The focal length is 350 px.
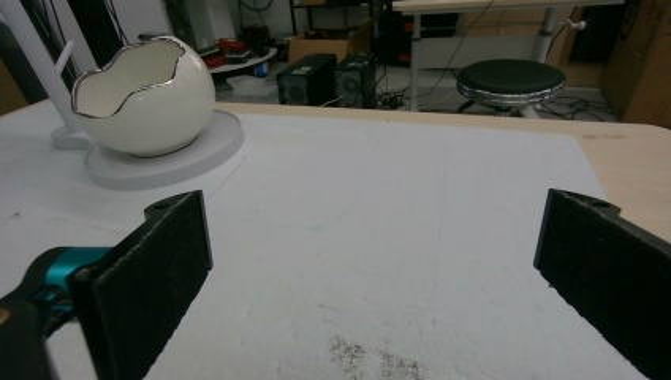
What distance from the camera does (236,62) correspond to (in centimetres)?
285.1

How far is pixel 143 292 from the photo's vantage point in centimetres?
6.5

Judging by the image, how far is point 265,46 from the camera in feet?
10.197

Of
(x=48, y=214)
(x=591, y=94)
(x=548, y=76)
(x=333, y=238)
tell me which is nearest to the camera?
(x=333, y=238)

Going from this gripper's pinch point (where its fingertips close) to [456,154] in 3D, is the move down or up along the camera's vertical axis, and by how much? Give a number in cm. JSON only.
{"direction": "up", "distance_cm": 4.1}

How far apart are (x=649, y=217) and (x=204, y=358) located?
344 millimetres

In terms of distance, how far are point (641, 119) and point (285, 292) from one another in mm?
2130

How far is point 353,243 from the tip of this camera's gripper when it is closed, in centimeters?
14.1

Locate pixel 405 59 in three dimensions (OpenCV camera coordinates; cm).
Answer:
(58.1, -106.6, 281.3)

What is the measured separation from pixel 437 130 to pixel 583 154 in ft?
0.457

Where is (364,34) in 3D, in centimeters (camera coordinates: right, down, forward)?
(23.5, -122.3, 269.9)

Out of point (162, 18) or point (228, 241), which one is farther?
point (162, 18)

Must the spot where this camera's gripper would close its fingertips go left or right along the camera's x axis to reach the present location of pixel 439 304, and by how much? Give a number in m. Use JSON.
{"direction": "right", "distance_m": 0.052}

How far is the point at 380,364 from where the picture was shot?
0.576 ft

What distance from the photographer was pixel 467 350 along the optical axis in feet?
0.586

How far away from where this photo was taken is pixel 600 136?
1.271 feet

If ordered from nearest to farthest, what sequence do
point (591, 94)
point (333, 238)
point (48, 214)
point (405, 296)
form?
point (405, 296) → point (333, 238) → point (48, 214) → point (591, 94)

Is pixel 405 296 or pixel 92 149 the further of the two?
pixel 92 149

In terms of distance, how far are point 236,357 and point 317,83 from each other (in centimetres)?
167.7

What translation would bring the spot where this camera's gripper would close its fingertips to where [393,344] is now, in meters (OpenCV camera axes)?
(0.022, 0.077, 0.072)

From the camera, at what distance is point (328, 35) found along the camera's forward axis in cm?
280.3

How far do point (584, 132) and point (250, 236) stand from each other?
1.295 feet

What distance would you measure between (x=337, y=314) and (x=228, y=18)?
3276 millimetres

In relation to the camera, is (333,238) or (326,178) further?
(326,178)

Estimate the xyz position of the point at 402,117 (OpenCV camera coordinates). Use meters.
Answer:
(0.092, -0.097, 0.468)

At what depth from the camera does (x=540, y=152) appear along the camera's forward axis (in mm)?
333

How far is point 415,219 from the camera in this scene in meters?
0.266
